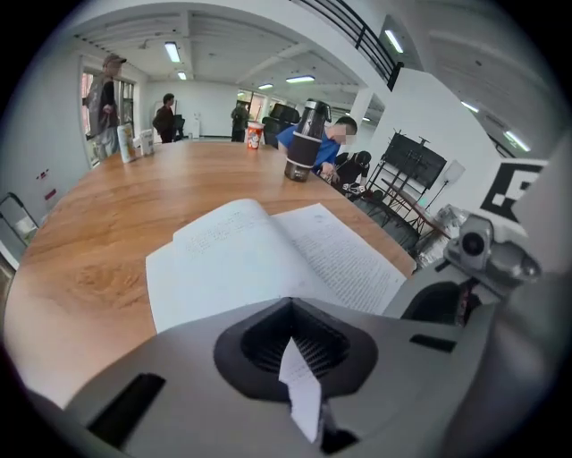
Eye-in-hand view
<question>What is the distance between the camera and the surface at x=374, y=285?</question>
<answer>0.185m</answer>
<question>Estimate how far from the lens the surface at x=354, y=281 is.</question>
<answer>0.184m</answer>
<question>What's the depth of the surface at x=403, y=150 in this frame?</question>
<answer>2.022m</answer>
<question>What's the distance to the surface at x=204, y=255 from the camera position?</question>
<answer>0.152m</answer>
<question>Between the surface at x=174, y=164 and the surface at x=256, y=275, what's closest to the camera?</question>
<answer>the surface at x=256, y=275</answer>
